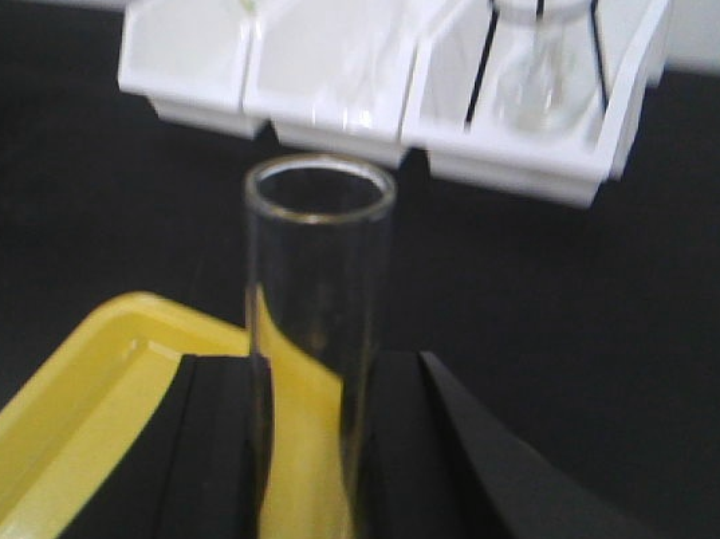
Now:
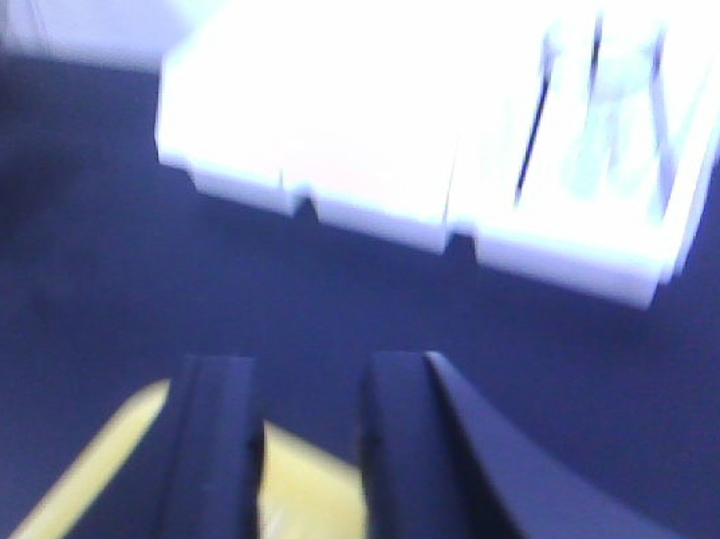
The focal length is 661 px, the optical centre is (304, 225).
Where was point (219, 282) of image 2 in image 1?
[182, 201]
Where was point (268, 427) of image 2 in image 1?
[232, 326]
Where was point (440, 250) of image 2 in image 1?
[396, 164]
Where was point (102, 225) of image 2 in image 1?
[65, 153]
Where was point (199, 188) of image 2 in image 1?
[160, 115]
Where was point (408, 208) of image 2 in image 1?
[364, 122]
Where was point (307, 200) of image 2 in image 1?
[267, 125]
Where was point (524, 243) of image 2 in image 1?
[473, 150]
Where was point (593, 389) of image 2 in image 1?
[533, 281]
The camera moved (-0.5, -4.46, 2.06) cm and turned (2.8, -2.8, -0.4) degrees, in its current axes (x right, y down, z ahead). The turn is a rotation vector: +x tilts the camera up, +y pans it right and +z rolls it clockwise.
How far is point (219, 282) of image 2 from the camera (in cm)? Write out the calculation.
Match in image 1: (182, 201)
Lens distortion: small
With the camera's turn undone = (182, 201) rotated by (-2.8, 2.8, 0.4) degrees = (215, 233)
Parallax in y = 233 - 282 = -49 px
Pixels from centre = 233 - 225 = 8 px
Depth = (focal length × move down - pixels from centre × move ahead) / parallax = (661 × (-4.46) - 8 × 2.06) / (-49) = (-2948.06 - 16.48) / (-49) = -2964.54 / (-49) = 60.5 cm
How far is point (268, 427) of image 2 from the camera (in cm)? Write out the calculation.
Match in image 1: (232, 326)
Lens distortion: small
With the camera's turn undone = (232, 326) rotated by (-2.8, 2.8, 0.4) degrees = (263, 358)
Parallax in y = 358 - 427 = -69 px
Pixels from centre = 358 - 225 = 133 px
Depth = (focal length × move down - pixels from centre × move ahead) / parallax = (661 × (-4.46) - 133 × 2.06) / (-69) = (-2948.06 - 273.98) / (-69) = -3222.04 / (-69) = 46.7 cm
